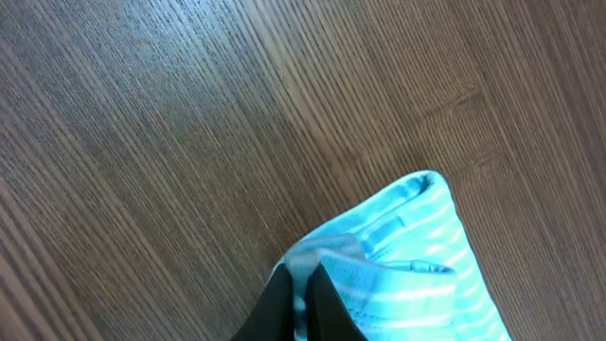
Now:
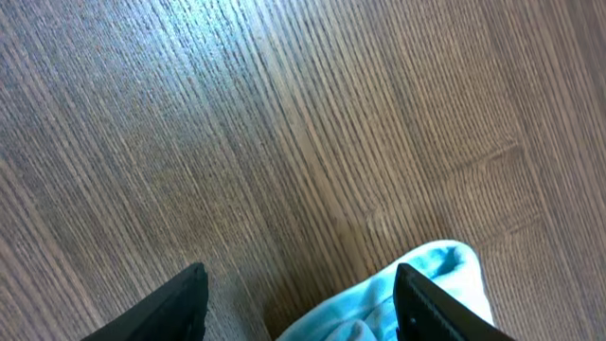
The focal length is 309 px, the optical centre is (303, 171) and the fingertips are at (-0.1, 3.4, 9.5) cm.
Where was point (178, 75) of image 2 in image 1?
[195, 56]
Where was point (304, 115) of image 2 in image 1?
[297, 80]
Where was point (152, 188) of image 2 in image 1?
[184, 148]
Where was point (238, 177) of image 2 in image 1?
[249, 134]
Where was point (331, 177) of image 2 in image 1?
[324, 129]
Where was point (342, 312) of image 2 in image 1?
[340, 229]
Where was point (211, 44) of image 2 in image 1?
[218, 29]
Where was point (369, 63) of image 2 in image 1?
[347, 33]
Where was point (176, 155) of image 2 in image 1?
[199, 120]
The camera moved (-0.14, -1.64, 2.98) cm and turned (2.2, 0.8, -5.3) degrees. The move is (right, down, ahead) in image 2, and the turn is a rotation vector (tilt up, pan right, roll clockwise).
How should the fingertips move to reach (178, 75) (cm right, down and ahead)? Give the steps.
In image 1: (195, 56)
Lens distortion: small
With the camera's turn undone = (195, 56) rotated by (-2.2, -0.8, 5.3) degrees = (202, 59)
Parallax in x = 202 − 178 = 24 px
Pixels from centre = 202 − 303 = -101 px
Depth = (focal length × move right − pixels from centre × move ahead) ÷ parallax = (309 × (-0.14) − (-101) × 2.98) ÷ 24 = (-43.26 − (-300.98)) ÷ 24 = 257.72 ÷ 24 = 10.7 cm
Right of the camera = (x − centre x) × depth ÷ focal length = (178 − 303) × 10.7 ÷ 309 = -4.3 cm
Down from the camera = (y − centre y) × depth ÷ focal length = (75 − 171) × 10.7 ÷ 309 = -3.3 cm
Offset = (right, down, depth) − fingertips = (-4.3, -3.3, 10.7) − (-0.1, 3.4, 9.5) = (-4.2, -6.7, 1.2) cm
Would the fingertips close on that exact spot? no
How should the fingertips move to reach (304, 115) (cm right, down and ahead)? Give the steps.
In image 1: (297, 80)
Lens distortion: small
With the camera's turn undone = (297, 80) rotated by (-2.2, -0.8, 5.3) degrees = (301, 92)
Parallax in y = 92 − 115 = -23 px
Pixels from centre = 92 − 171 = -79 px
Depth = (focal length × move down − pixels from centre × move ahead) ÷ parallax = (309 × (-1.64) − (-79) × 2.98) ÷ (-23) = (-506.76 − (-235.42)) ÷ (-23) = -271.34 ÷ (-23) = 11.8 cm
Right of the camera = (x − centre x) × depth ÷ focal length = (304 − 303) × 11.8 ÷ 309 = 0.0 cm
Down from the camera = (y − centre y) × depth ÷ focal length = (115 − 171) × 11.8 ÷ 309 = -2.1 cm
Offset = (right, down, depth) − fingertips = (0.0, -2.1, 11.8) − (-0.1, 3.4, 9.5) = (0.1, -5.5, 2.3) cm
Would the fingertips close on that exact spot? no
